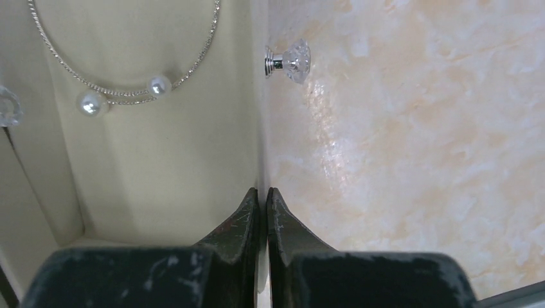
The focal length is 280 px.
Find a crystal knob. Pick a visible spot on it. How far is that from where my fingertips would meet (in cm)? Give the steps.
Where the fingertips would meet: pixel (265, 194), depth ~ 14.9 cm
Crystal knob: pixel (10, 106), depth ~ 13.4 cm
Forward = object depth - fingertip depth = 13.4 - 14.9 = -1.5 cm
Right of the fingertips ~ -12.4 cm
Down from the fingertips ~ -4.5 cm
Distance = sqrt(forward**2 + right**2 + down**2) = sqrt((-1.5)**2 + (-12.4)**2 + (-4.5)**2) = 13.3 cm
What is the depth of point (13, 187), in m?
0.140
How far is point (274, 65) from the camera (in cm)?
18.0
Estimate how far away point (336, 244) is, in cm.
22.2
